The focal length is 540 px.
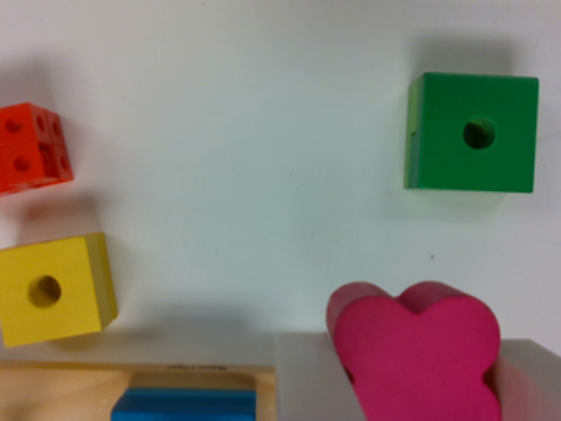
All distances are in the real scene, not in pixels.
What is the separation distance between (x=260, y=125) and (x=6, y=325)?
0.169m

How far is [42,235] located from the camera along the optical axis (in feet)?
0.994

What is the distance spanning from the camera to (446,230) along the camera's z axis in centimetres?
31.0

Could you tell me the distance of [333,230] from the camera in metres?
0.308

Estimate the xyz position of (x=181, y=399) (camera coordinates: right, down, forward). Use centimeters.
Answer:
(-5.2, 9.8, 28.0)

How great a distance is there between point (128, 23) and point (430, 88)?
0.168 m

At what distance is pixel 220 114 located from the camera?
30.4 cm

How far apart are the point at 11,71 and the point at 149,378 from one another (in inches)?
7.32

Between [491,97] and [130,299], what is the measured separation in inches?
8.81

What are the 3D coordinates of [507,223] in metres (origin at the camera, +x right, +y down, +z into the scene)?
(0.130, 0.008, 0.311)

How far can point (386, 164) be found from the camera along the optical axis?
30.7 centimetres

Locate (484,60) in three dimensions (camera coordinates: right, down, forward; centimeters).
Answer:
(11.5, -8.4, 30.7)

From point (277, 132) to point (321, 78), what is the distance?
0.039 meters

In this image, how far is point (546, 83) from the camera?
0.309 meters

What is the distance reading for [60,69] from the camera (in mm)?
301

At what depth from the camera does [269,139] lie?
0.305 meters

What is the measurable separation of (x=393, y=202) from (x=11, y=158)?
0.663 ft

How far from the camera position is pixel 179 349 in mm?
307
